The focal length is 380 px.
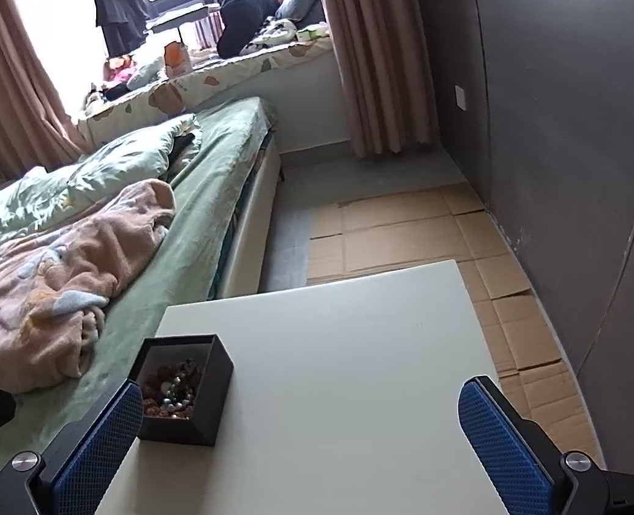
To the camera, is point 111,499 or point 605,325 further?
point 605,325

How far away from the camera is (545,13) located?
1.771ft

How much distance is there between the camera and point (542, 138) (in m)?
0.744

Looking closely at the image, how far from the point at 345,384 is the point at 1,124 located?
8.042ft

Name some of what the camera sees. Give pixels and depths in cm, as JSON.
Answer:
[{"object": "green bed", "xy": [196, 226], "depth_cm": 77.5}]

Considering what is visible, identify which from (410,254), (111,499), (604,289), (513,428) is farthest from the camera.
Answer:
(410,254)

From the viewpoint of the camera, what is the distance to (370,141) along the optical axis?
5.632 ft

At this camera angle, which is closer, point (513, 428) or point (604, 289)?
point (513, 428)

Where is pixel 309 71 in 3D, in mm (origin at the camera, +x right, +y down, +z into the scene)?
(-30, -886, 1642)

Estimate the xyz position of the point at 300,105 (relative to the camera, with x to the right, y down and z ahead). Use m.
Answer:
(-0.075, -0.751, 1.751)

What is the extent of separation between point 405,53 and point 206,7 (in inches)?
39.11

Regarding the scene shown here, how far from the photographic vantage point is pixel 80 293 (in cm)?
54.0

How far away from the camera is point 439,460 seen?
0.289 meters

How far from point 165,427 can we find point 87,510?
1.005ft

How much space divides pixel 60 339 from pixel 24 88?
1.901 meters

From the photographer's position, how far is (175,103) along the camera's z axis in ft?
5.630

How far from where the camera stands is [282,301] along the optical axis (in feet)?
1.672

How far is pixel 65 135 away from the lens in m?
1.714
